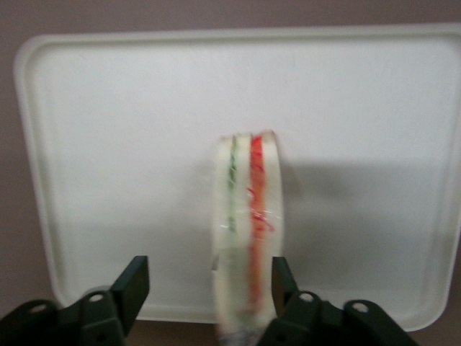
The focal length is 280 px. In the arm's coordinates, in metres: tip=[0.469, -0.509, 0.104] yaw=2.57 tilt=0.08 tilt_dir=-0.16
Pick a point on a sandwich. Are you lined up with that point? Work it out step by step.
Sandwich: at (248, 231)
Where the gripper would land: (217, 245)
Gap right in the image: about 0.022 m
Gap up in the image: about 0.009 m
Image right, in the arm's axes = (cos(yaw), sin(yaw)) = (cos(2.57), sin(2.57)) = (-0.841, 0.541)
Image up, in the arm's axes = (-sin(yaw), cos(yaw)) = (-0.541, -0.841)
Move = gap right * image right + gap up * image up = 0.022 * (-0.841, 0.541) + 0.009 * (-0.541, -0.841) = (-0.023, 0.004) m
Target = tip + move = (0.469, -0.509) + (-0.023, 0.004) = (0.446, -0.505) m
Length of the move = sqrt((-0.023)^2 + 0.004^2) = 0.023 m
Lined up (within 0.02 m)? 0.023 >= 0.02, so no
